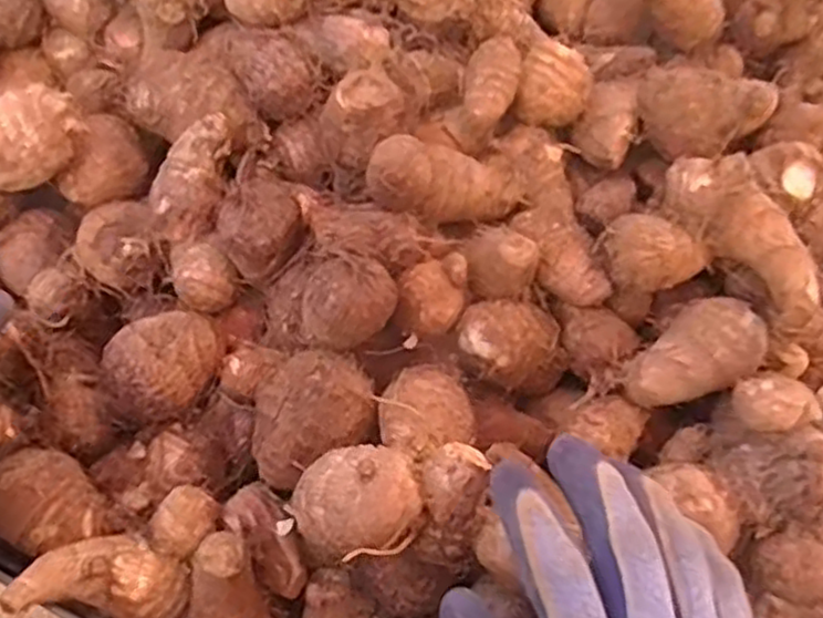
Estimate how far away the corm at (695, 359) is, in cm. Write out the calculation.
Edge pixels: (625, 393), (760, 316)
Physical size ~ 7.8 cm
Size in pixels = sqrt((760 - 625)**2 + (393 - 316)**2) = 155 px
Focal length ~ 790 px
Depth = focal length * physical size / size in pixels = 790 * 7.8 / 155 = 39.8 cm
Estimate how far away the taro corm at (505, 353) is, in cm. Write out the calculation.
Edge pixels: (458, 349), (563, 350)
Physical size ~ 5.6 cm
Size in pixels = sqrt((563 - 458)**2 + (350 - 349)**2) = 105 px
Depth = focal length * physical size / size in pixels = 790 * 5.6 / 105 = 42.1 cm
